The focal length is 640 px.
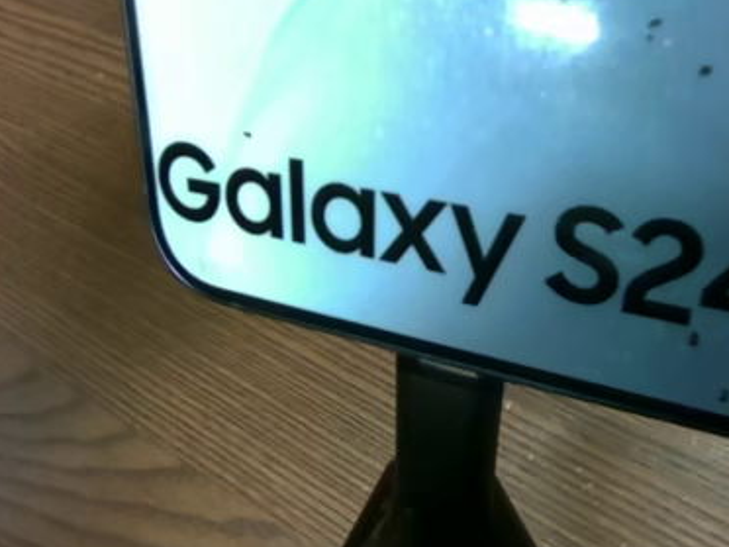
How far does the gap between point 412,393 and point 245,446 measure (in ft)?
0.676

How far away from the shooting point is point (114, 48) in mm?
361

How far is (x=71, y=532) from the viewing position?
285 mm

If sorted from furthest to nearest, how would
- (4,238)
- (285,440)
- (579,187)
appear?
(4,238) → (285,440) → (579,187)

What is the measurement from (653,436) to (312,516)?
0.424 feet

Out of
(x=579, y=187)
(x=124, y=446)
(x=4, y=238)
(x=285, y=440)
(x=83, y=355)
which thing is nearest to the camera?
(x=579, y=187)

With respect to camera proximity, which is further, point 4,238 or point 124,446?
point 4,238

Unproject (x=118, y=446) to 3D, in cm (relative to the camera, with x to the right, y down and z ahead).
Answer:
(-10.3, 7.3, 28.8)

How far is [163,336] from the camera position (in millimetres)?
296

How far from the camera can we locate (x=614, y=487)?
8.20 inches

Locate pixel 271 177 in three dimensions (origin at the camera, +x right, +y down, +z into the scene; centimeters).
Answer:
(-0.9, -1.0, 6.7)

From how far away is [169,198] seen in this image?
0.245 feet

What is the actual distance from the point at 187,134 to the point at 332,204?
0.018 metres

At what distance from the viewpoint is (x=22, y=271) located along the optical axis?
337 millimetres

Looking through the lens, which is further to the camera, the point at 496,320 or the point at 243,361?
the point at 243,361

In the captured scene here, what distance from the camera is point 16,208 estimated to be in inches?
13.85

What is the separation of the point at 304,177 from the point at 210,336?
23.2 centimetres

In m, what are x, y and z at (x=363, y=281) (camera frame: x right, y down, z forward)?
(0.000, 0.001, 0.066)

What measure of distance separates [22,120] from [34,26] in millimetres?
62

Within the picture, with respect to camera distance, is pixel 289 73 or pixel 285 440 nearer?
pixel 289 73

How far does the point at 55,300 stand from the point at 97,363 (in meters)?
0.042

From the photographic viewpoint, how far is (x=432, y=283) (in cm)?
6.2

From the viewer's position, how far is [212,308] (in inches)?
11.42
